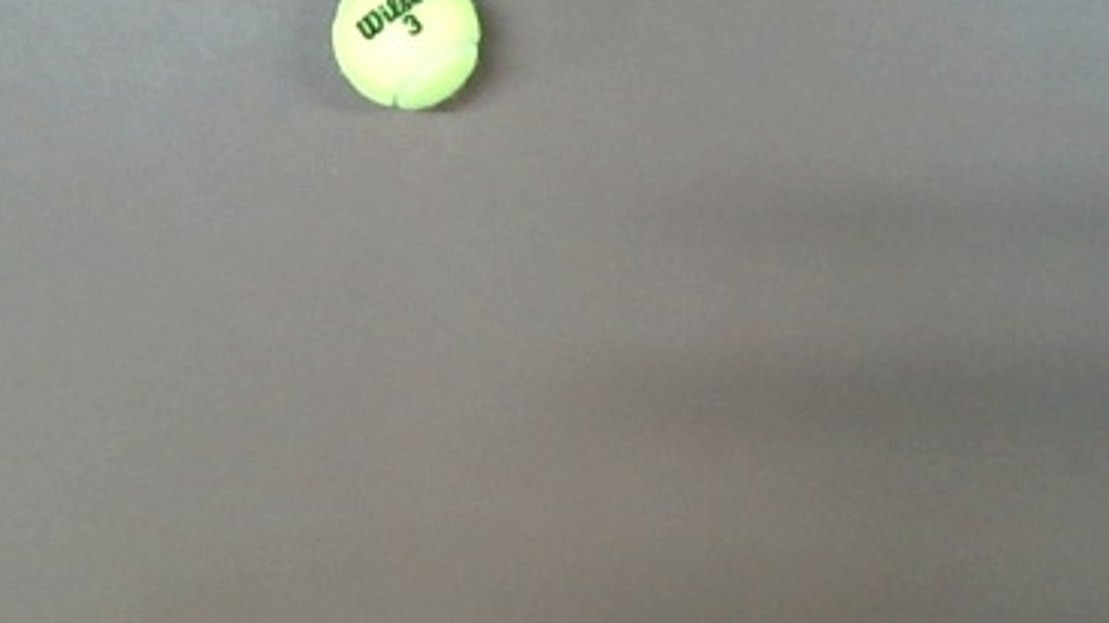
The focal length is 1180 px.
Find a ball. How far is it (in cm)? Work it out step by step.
Location: (409, 22)
Edge pixels: (333, 34), (478, 34)
Size in pixels = 478 - 333 = 145 px
Real size ~ 6.7 cm
Depth = focal length * real size / size in pixels = 1180 * 6.7 / 145 = 54.5 cm
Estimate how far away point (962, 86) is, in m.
0.591
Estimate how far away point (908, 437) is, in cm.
62.5
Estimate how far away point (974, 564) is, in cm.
63.7
